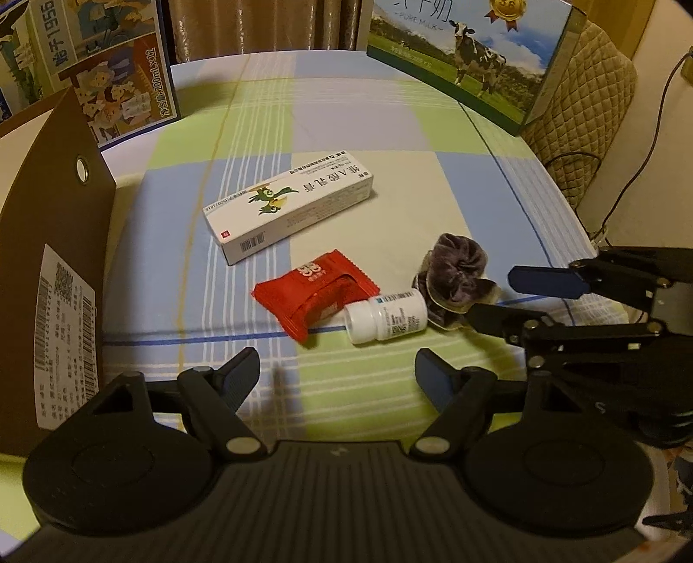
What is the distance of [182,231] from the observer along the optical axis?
0.761 feet

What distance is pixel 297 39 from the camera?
1.067 metres

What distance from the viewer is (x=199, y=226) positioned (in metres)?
0.236

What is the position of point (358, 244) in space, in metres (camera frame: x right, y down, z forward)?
(0.014, -0.022, 0.240)

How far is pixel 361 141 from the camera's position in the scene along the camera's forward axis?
30.7 cm

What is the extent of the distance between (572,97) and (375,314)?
0.668 meters

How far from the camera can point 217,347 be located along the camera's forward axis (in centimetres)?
19.0

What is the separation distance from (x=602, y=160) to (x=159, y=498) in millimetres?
951

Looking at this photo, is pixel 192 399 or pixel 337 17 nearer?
pixel 192 399

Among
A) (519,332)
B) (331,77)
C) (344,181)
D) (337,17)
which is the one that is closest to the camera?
(519,332)

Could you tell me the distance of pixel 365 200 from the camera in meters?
0.264

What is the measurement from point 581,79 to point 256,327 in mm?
733

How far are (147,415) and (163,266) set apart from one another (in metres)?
0.175

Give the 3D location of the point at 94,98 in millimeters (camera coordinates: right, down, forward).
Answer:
(-255, -182, 223)

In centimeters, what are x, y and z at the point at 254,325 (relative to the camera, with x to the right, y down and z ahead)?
(-5.5, 3.2, 20.1)

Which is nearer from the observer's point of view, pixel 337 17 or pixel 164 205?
pixel 164 205

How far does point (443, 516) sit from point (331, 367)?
0.154 metres

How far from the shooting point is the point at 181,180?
26.0cm

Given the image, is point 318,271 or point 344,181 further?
point 344,181

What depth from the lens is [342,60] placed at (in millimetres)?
419

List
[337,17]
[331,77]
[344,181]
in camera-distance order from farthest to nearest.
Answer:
[337,17] > [331,77] > [344,181]

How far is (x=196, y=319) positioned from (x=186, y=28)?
54.28 inches

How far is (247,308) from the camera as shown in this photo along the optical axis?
0.206 metres
